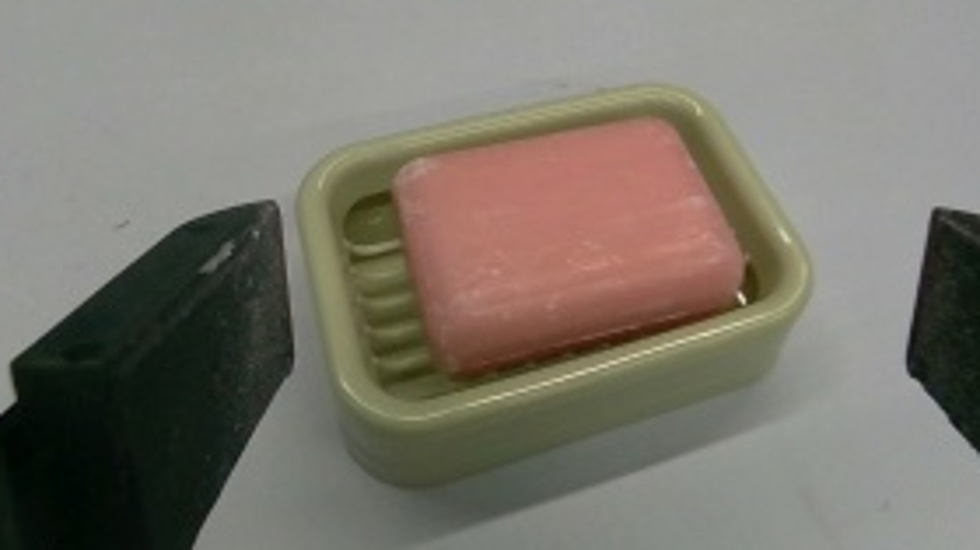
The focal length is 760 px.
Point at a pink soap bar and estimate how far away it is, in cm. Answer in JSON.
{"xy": [572, 250], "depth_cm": 17.4}
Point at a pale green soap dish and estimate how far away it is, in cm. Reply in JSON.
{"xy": [435, 429], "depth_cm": 16.4}
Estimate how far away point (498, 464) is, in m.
0.187
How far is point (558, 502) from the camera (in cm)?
18.4
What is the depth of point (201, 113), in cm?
25.1
